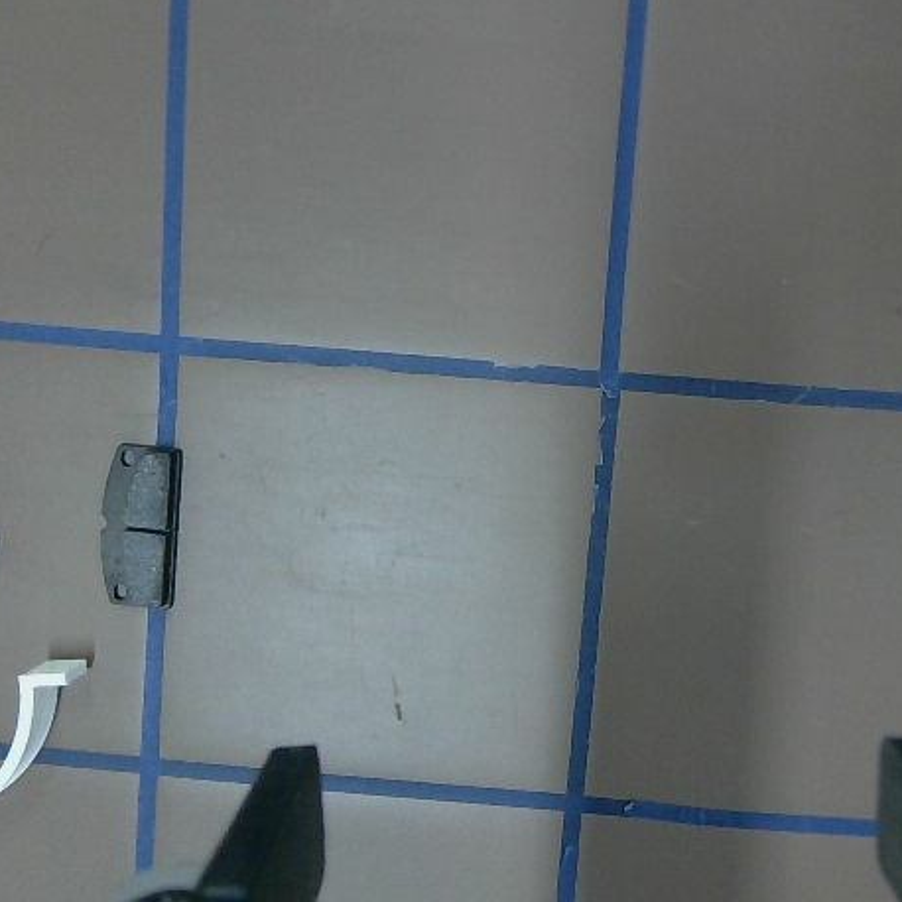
how far r the fingers from the block
a: 151mm
b: 402mm
c: 247mm
b: 402mm
